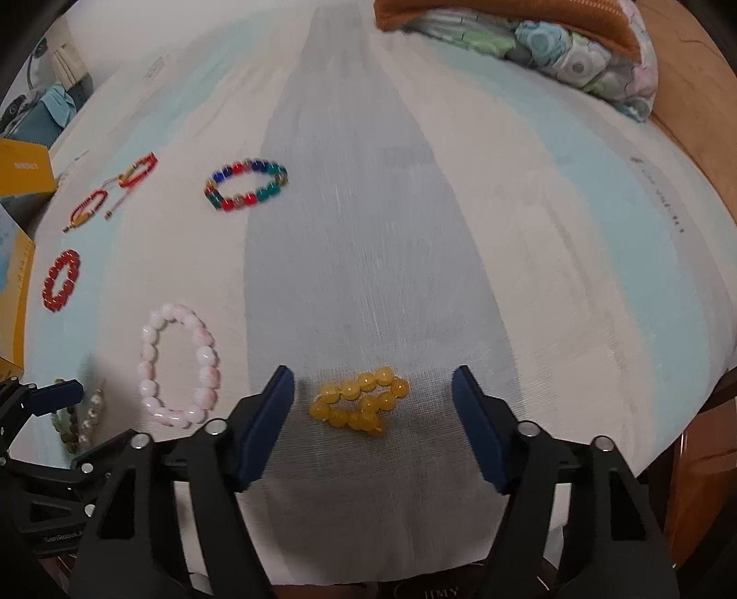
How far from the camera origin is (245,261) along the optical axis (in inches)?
6.53

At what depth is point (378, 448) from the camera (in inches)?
5.00

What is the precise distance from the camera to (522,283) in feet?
0.54

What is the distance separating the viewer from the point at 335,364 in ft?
0.47

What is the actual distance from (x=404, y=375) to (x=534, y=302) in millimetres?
94

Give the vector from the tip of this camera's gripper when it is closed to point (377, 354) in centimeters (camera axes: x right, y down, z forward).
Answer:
(0.0, -0.8, 1.7)

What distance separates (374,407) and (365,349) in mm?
31

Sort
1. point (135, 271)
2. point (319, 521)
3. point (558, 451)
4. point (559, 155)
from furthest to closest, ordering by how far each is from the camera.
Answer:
point (559, 155) → point (135, 271) → point (319, 521) → point (558, 451)

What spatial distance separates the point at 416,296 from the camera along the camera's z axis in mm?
160

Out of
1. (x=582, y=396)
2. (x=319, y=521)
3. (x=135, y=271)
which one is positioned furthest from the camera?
(x=135, y=271)

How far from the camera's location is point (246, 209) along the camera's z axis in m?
0.18

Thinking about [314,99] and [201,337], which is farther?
[314,99]

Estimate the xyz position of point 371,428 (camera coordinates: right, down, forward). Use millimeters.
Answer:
(-2, 62, 127)

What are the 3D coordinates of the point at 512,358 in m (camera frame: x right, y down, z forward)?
(0.077, 0.033, 0.145)

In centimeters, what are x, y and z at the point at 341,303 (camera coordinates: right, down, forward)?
(-1.9, 0.2, 15.7)

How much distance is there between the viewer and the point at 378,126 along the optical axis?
9.22 inches

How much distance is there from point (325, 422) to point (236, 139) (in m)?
0.27

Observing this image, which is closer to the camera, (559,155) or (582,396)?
(582,396)

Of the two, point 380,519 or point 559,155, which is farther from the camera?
point 559,155

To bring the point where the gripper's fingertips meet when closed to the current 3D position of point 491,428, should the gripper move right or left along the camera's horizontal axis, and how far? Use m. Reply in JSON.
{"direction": "right", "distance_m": 0.034}

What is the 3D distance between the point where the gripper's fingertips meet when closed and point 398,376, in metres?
0.02

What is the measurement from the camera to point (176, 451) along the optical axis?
6.1 cm

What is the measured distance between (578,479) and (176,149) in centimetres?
40.1

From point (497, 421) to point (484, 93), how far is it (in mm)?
411

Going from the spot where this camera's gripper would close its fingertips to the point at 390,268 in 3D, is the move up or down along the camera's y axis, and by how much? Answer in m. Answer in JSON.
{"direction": "up", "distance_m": 0.055}

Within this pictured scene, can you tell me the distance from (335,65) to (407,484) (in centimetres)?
52.2

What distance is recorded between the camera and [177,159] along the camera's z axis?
0.716 ft
